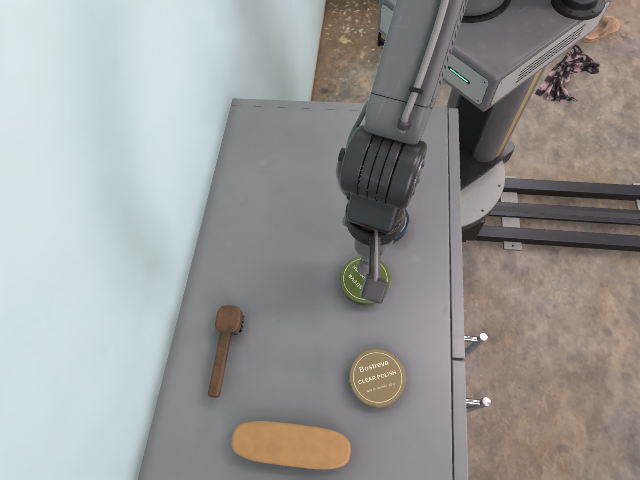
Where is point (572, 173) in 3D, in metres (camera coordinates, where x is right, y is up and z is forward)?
(0.932, 0.245, 1.647)

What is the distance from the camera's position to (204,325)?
2.168 ft

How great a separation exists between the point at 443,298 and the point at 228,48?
581 millimetres

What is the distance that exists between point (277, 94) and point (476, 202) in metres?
0.664

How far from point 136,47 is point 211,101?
0.244m

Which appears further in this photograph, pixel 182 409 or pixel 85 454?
pixel 182 409

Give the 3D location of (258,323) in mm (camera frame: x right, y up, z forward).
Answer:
(-91, -123, 657)

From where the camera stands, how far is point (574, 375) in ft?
4.421

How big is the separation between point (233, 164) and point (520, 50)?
52.7cm

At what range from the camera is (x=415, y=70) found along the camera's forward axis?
1.294ft

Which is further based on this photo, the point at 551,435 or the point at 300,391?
the point at 551,435

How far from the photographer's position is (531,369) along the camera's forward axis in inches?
53.65

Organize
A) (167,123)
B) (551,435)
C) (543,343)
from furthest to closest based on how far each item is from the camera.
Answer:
(543,343), (551,435), (167,123)

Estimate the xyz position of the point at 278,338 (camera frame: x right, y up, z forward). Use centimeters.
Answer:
(-6.0, -14.2, 64.5)

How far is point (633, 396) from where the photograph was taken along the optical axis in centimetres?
131.2

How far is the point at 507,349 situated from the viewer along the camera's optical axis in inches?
54.82

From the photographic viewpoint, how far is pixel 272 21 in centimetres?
112.7

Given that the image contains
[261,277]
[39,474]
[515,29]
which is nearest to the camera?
[39,474]

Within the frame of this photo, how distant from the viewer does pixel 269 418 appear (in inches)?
23.61

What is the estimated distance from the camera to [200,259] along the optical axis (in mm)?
708

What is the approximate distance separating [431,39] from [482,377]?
3.985 ft

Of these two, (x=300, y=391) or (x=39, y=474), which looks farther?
(x=300, y=391)

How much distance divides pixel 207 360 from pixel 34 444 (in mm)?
263
